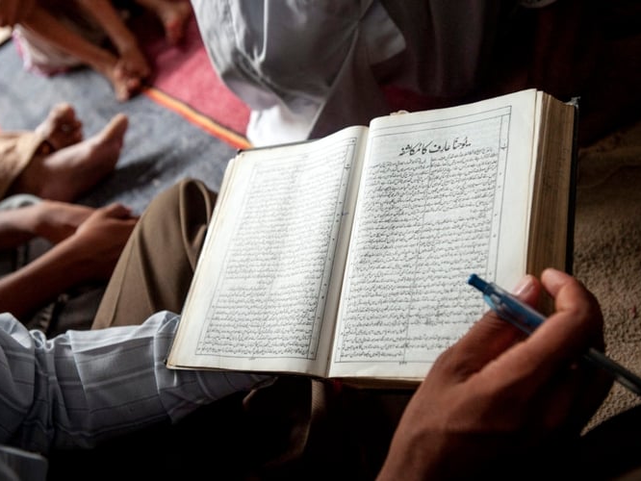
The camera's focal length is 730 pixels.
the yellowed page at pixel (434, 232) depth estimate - 45.9 cm
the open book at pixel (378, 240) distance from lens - 47.6 cm
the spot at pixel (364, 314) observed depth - 45.5 cm
